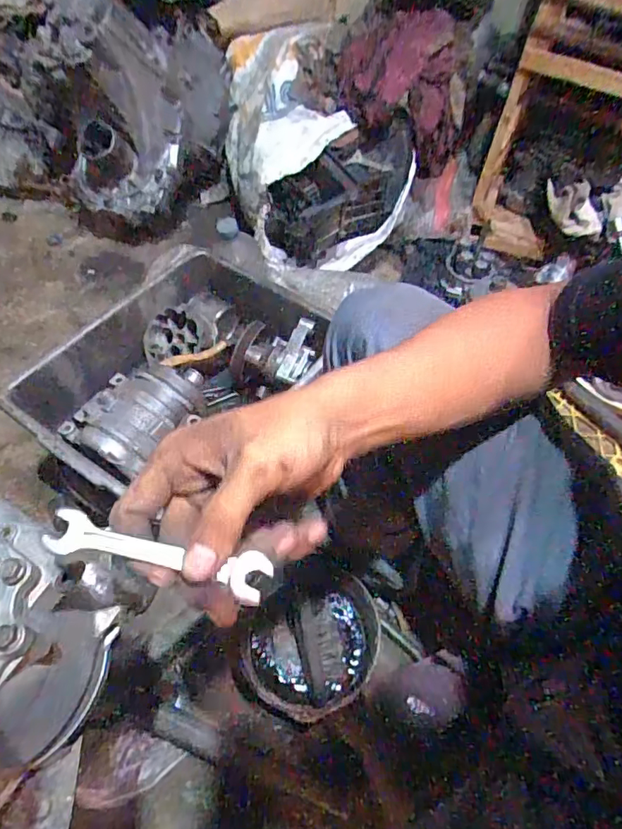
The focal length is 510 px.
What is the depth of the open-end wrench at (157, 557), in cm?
24.2
